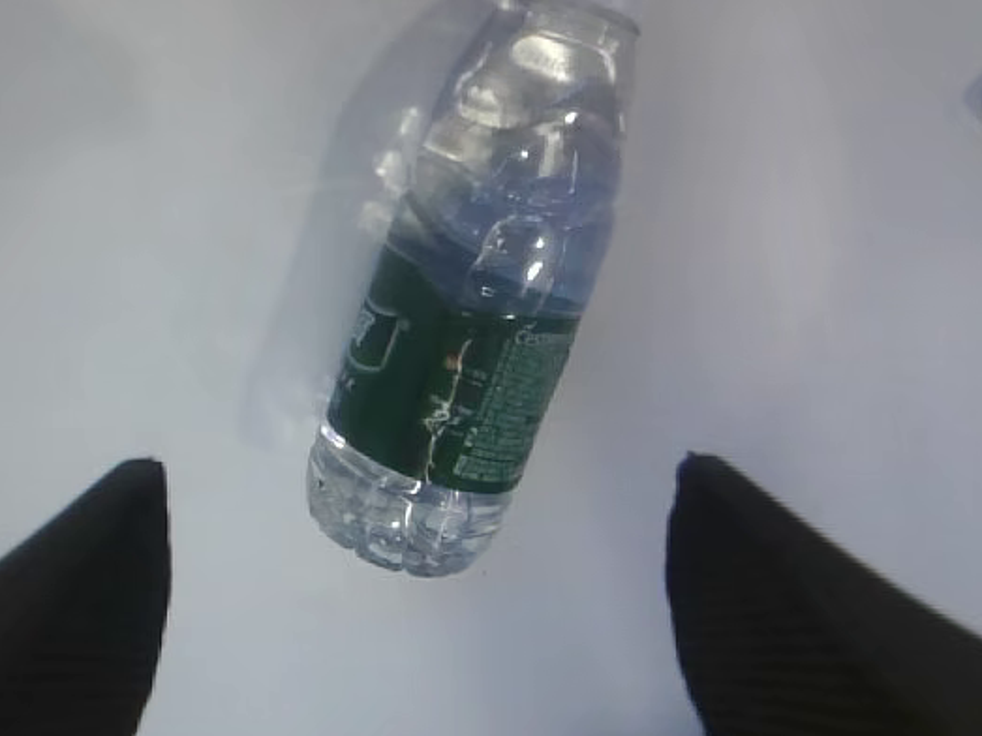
Along the tool axis, the bottle located at <487, 293> sits beyond the tool tip by 11.9 cm.
The side-to-side move that centers the gripper on the bottle located at <487, 293> is 1.9 cm right.
